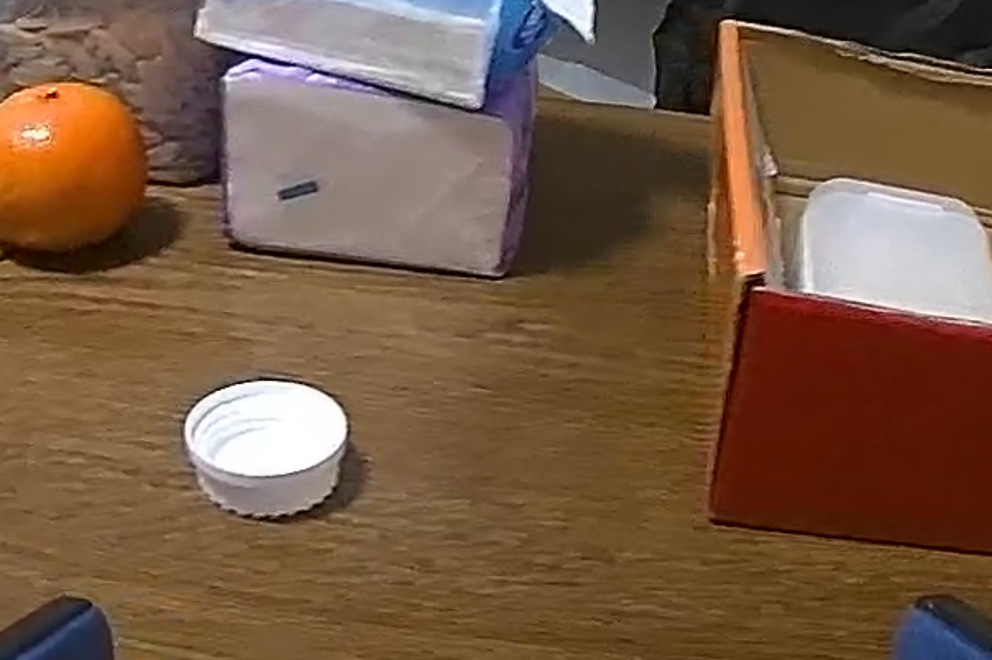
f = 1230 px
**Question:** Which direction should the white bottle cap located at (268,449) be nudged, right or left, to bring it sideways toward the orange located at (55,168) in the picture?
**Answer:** Left.

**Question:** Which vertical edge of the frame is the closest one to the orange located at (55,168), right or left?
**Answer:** Left.

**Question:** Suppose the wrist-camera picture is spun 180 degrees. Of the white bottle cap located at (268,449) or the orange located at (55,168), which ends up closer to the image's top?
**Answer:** The white bottle cap.

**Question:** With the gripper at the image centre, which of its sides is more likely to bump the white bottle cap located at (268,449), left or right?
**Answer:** Left.

